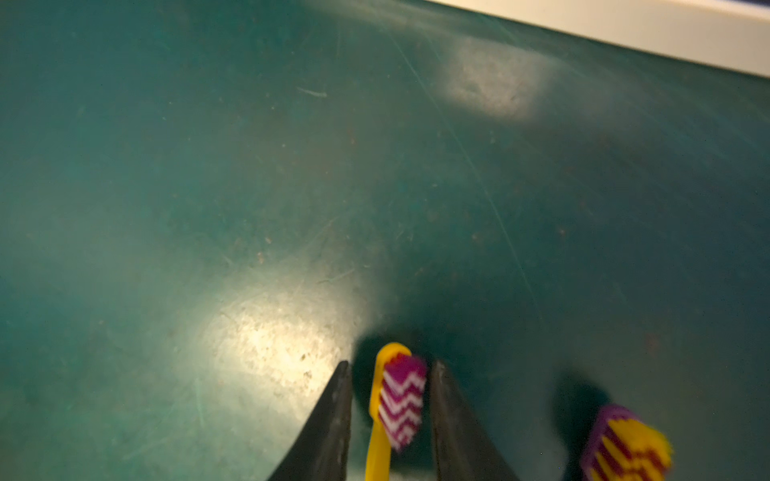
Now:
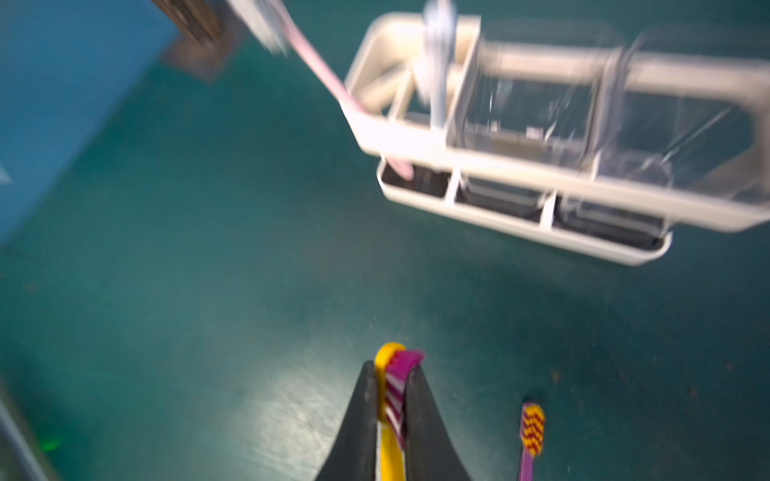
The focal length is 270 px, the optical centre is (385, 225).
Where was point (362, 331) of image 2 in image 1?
[241, 270]
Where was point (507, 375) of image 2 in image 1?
[551, 344]
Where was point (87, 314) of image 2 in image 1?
out of view
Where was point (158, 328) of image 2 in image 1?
out of view
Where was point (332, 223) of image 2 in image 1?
[164, 34]
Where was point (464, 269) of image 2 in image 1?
[465, 125]
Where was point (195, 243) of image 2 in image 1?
out of view
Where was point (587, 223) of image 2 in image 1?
out of view
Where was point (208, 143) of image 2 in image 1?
out of view
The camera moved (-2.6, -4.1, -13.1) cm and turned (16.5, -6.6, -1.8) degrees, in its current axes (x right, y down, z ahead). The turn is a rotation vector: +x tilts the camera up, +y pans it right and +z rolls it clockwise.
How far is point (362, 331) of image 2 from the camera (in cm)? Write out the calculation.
Same point in image 1: (241, 270)
Lens distortion: small
Corrected for the turn = (241, 270) rotated by (-16.5, 6.6, 1.8) degrees = (265, 347)
Shift in x = 265 - 362 = -97 px
Pixels from centre = 265 - 385 = -120 px
Depth = (focal length × move right - pixels from centre × move ahead) / shift = (270 × (-2.6) - (-120) × (-13.1)) / (-97) = (-702 - 1572) / (-97) = -2274 / (-97) = 23.4 cm
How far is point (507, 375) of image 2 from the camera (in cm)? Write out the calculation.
Same point in image 1: (551, 344)
Lens distortion: small, but non-square pixels can throw off triangulation
Depth ≈ 20.3 cm
